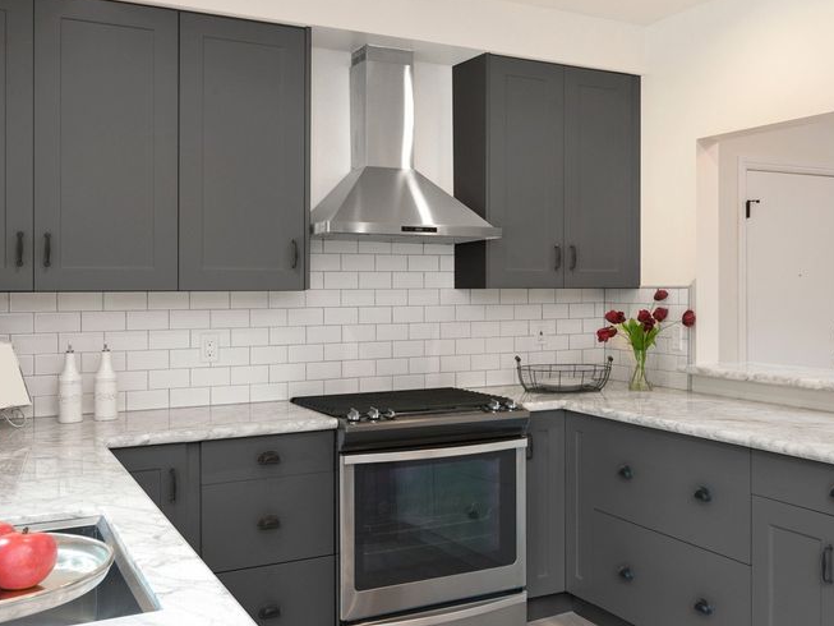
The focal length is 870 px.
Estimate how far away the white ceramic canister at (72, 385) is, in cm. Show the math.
Edges: (69, 345), (71, 424)
Real size ≈ 28.6 cm
Size in pixels = sqrt((71 - 69)^2 + (424 - 345)^2) = 79 px
Distance from the camera = focal length * real size / size in pixels = 870 * 28.6 / 79 = 315.0 cm
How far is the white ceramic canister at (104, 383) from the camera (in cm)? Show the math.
Edges: (106, 345), (105, 421)
Real size ≈ 28.1 cm
Size in pixels = sqrt((106 - 105)^2 + (421 - 345)^2) = 76 px
Distance from the camera = focal length * real size / size in pixels = 870 * 28.1 / 76 = 321.7 cm
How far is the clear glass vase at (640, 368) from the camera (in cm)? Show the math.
Edges: (637, 351), (640, 391)
Real size ≈ 18.5 cm
Size in pixels = sqrt((640 - 637)^2 + (391 - 351)^2) = 40 px
Distance from the camera = focal length * real size / size in pixels = 870 * 18.5 / 40 = 402.4 cm
